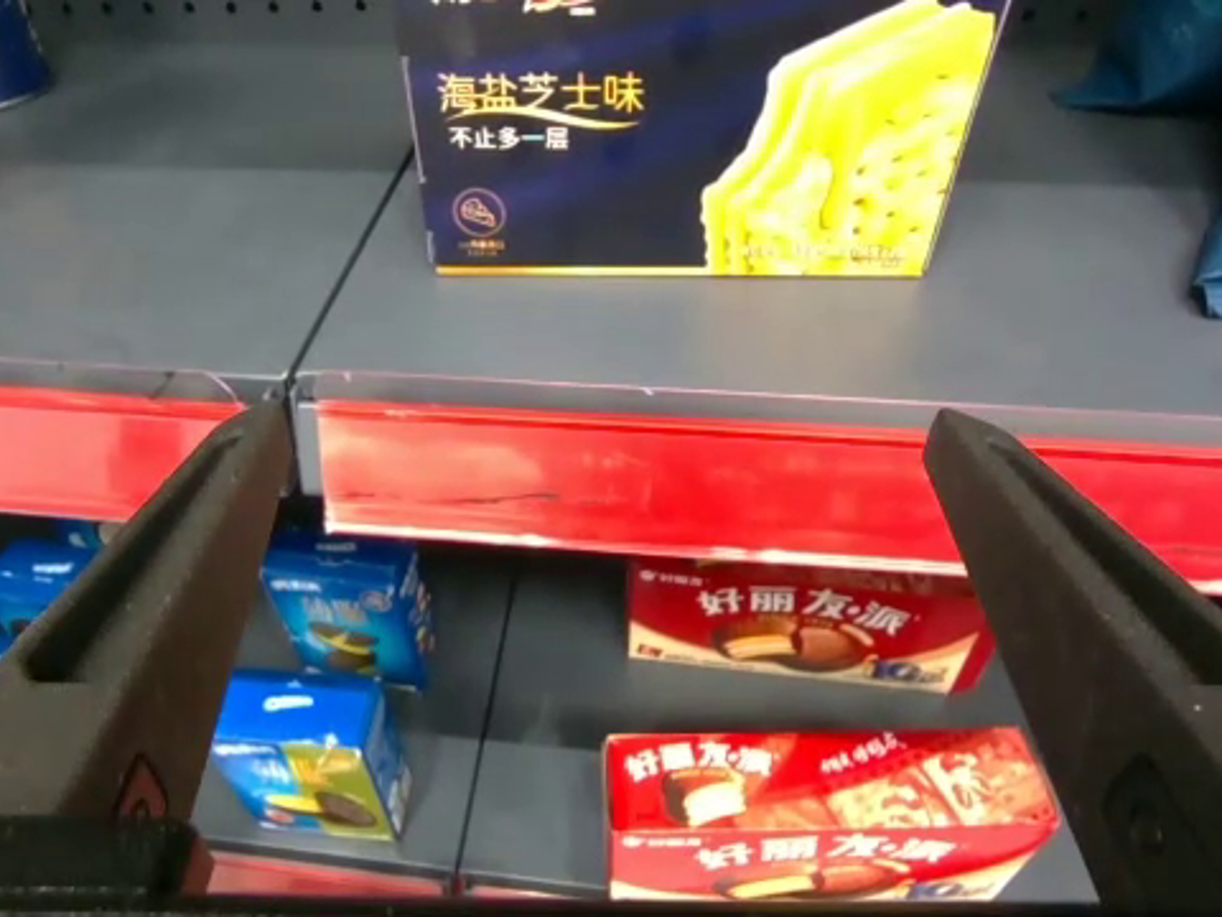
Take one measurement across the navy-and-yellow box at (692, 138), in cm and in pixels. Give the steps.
True span ≈ 18.6 cm
Endpoints: (416, 138), (963, 138)
Span in pixels = 963 - 416 = 547 px
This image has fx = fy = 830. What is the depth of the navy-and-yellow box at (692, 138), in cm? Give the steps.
Depth = focal length × true span / span in pixels = 830 × 18.6 / 547 = 28.2 cm
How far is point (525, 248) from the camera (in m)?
0.304
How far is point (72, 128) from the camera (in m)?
0.393
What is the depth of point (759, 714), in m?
0.616
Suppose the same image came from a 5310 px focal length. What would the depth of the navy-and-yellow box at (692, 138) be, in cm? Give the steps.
Depth = focal length × true span / span in pixels = 5310 × 18.6 / 547 = 180.6 cm
